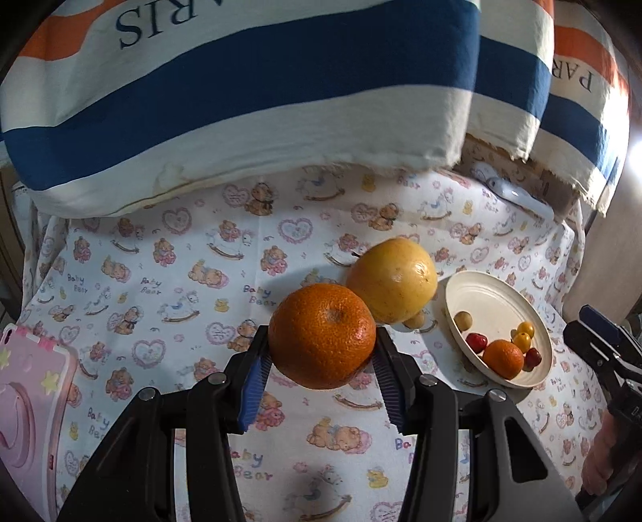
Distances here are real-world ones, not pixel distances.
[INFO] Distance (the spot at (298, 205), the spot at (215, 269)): 12 cm
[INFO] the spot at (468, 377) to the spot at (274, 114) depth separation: 7 cm
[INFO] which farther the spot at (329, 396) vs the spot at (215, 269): the spot at (215, 269)
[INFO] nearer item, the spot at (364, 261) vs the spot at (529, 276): the spot at (364, 261)
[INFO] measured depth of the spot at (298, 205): 24 cm
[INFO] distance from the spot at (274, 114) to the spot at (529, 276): 48 cm
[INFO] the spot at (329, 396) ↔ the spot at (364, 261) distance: 12 cm
